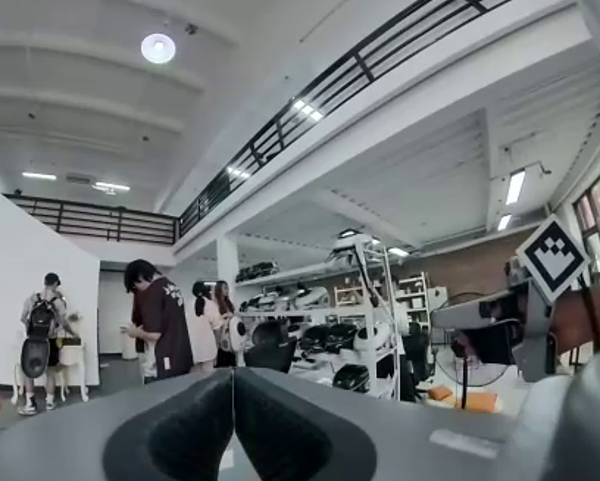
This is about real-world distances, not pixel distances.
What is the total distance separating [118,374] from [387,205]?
5706 millimetres

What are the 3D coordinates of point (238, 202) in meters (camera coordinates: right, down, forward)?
(-0.820, -0.541, 2.960)

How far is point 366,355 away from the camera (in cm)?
170.0

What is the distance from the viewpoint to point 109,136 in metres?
4.462

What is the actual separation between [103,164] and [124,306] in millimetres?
4862

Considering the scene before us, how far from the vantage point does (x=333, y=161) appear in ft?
6.809

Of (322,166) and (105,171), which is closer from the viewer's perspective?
(322,166)

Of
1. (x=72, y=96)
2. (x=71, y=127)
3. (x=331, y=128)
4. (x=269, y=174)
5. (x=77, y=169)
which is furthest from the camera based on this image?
(x=77, y=169)

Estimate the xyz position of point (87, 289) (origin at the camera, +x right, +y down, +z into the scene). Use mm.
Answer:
(-3019, 680, 2193)

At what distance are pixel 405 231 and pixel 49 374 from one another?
7.120 m

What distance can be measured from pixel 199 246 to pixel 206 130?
3046 millimetres

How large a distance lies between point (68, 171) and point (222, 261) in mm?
7090

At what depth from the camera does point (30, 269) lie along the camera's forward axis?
1.553 metres

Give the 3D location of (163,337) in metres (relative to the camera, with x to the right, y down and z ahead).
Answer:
(-0.839, 0.627, 1.142)

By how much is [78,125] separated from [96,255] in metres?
3.806

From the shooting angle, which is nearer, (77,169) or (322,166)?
(322,166)

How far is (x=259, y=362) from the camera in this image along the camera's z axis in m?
1.203

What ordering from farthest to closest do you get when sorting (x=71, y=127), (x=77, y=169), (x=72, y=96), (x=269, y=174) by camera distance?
(x=77, y=169)
(x=71, y=127)
(x=72, y=96)
(x=269, y=174)

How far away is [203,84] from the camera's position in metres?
4.406

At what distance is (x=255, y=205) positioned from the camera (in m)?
2.789

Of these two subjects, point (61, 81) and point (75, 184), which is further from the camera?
point (75, 184)

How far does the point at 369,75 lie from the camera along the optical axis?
79.89 inches

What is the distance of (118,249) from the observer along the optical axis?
12.470ft
